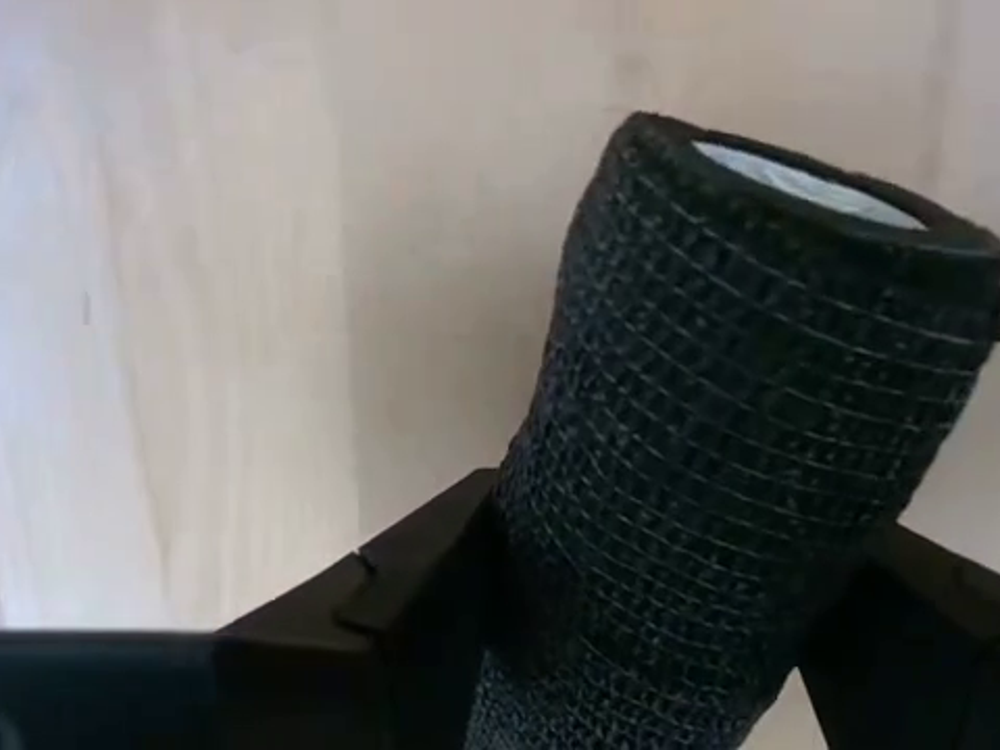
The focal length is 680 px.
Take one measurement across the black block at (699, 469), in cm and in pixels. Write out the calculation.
Real size ≈ 4.1 cm
Edge pixels: (526, 420), (887, 523)
Apparent size = √((887 − 526)² + (523 − 420)²) = 375 px
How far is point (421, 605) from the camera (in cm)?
6.6
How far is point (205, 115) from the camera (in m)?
0.118
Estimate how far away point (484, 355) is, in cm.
12.1
